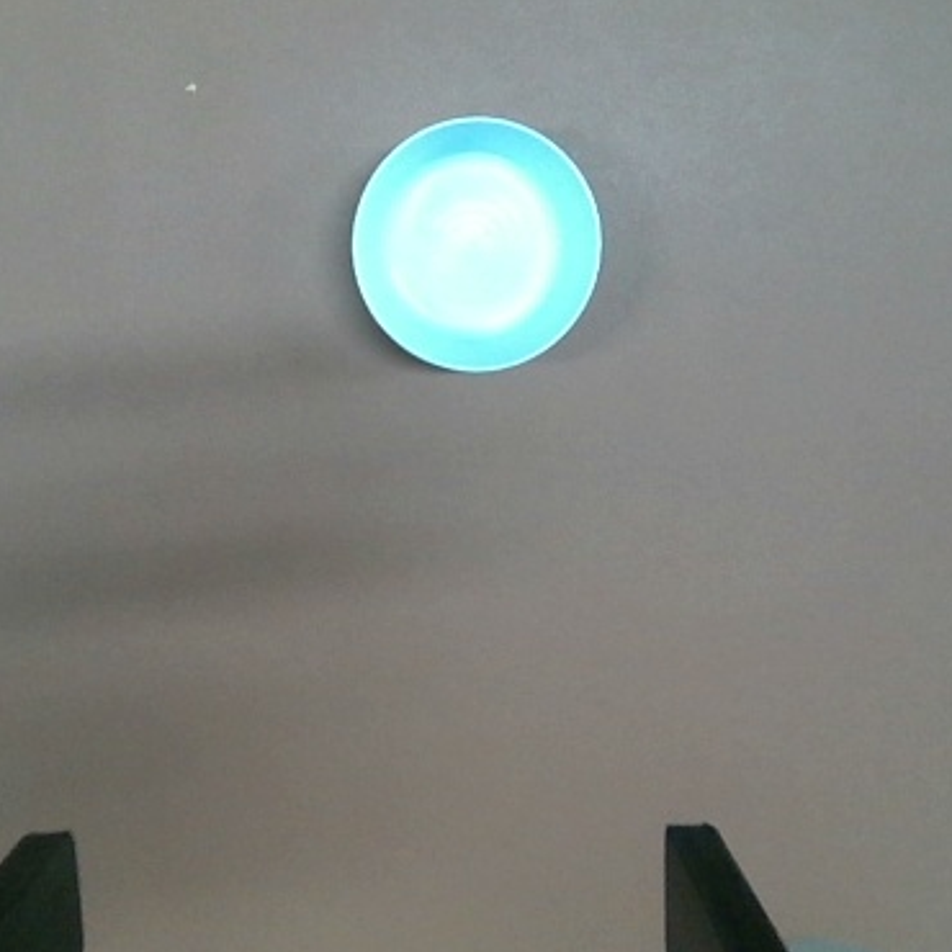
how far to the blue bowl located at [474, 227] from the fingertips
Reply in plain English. From the fingertips, the distance to the blue bowl comes to 40.1 cm.
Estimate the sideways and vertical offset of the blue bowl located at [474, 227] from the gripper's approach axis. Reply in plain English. In the gripper's frame, pointing the fingers straight at the blue bowl located at [474, 227] calls for a shift of 3.3 cm right and 15.0 cm up.
